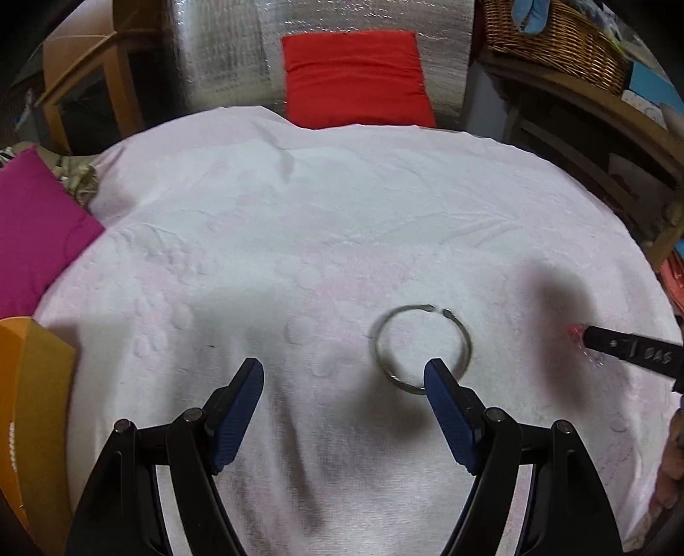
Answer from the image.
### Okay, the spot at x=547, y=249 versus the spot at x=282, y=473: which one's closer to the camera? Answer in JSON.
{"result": "spot at x=282, y=473"}

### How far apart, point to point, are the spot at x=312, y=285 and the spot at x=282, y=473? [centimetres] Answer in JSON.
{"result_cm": 12.9}

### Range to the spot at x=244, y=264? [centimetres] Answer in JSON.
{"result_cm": 20.9}

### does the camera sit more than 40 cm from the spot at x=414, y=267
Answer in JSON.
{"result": false}

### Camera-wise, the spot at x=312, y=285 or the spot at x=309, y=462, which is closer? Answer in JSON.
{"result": "spot at x=309, y=462"}

